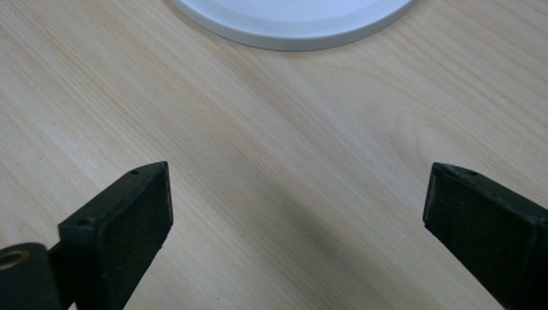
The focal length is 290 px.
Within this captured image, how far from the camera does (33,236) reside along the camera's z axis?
0.154 meters

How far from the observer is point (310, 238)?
152 millimetres

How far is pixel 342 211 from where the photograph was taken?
15.5 centimetres

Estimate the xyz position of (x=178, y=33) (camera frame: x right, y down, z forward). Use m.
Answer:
(-0.060, -0.076, 0.179)

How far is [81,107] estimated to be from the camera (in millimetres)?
169

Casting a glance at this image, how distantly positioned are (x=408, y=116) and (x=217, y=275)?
0.453 ft

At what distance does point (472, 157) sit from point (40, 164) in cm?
24.5

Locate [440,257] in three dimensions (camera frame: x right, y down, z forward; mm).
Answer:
(87, 54, 150)

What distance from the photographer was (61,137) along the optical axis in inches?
6.52

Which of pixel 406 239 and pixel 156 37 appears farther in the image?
pixel 156 37

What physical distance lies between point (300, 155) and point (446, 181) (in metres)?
0.085

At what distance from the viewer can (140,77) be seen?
17.3 cm

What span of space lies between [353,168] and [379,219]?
0.101ft

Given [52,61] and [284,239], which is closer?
[284,239]

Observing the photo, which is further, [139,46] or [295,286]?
[139,46]

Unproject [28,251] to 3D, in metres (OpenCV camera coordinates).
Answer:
(-0.046, 0.018, 0.053)

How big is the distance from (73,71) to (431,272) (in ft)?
0.771

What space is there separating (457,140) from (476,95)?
0.031 meters

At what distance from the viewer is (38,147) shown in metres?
0.164

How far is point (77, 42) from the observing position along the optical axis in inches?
7.04

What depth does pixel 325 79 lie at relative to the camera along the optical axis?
17.1 cm
